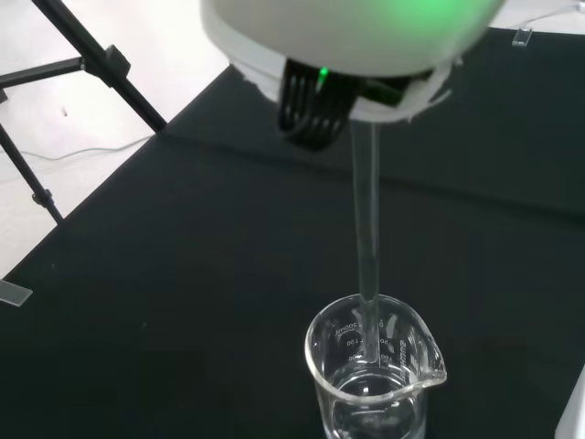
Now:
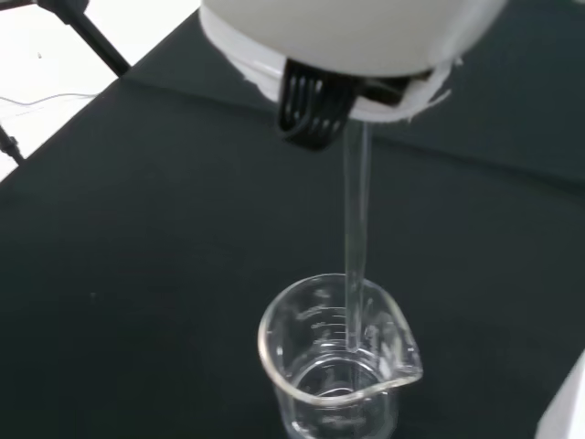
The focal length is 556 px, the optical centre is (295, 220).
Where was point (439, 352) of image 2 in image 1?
[461, 368]
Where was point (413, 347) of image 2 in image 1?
[439, 354]
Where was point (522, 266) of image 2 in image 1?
[533, 289]
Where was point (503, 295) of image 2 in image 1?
[517, 316]
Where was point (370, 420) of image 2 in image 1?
[404, 421]
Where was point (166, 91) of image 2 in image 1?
[201, 143]
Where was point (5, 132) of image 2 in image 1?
[40, 185]
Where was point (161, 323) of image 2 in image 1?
[208, 349]
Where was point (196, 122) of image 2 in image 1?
[229, 170]
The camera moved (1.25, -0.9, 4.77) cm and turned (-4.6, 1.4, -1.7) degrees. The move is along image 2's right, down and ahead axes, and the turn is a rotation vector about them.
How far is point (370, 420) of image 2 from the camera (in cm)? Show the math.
In image 1: (404, 421)
Lens distortion: small
Corrected for the turn = (404, 421) rotated by (4.6, -1.4, 1.7) degrees = (382, 374)
Parallax in y = 374 - 420 = -46 px
Pixels from centre = 374 - 220 = 154 px
Depth = (focal length * move down - pixels from centre * move ahead) / parallax = (556 * (-0.9) - 154 * 4.77) / (-46) = (-500.4 - 734.58) / (-46) = -1234.98 / (-46) = 26.8 cm
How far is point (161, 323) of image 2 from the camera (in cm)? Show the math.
In image 1: (208, 349)
Lens distortion: small
Corrected for the turn = (208, 349) rotated by (4.6, -1.4, 1.7) degrees = (192, 300)
Parallax in x = 192 - 161 = 31 px
Pixels from centre = 192 - 295 = -103 px
Depth = (focal length * move right - pixels from centre * move ahead) / parallax = (556 * 1.25 - (-103) * 4.77) / 31 = (695 - (-491.31)) / 31 = 1186.31 / 31 = 38.3 cm
